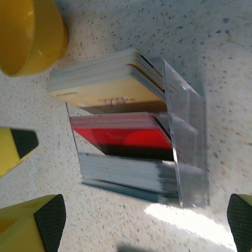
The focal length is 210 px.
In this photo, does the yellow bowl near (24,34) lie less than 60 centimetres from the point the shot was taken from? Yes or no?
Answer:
Yes
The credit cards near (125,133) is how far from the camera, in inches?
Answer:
Somewhere near 5.9 inches.
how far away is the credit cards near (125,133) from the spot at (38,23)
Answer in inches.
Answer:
I get 6.0 inches.
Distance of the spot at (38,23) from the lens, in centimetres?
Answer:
It's about 21.3 centimetres away.
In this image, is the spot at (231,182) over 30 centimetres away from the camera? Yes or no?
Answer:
No
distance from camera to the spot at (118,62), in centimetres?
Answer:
I'd estimate 11.8 centimetres.
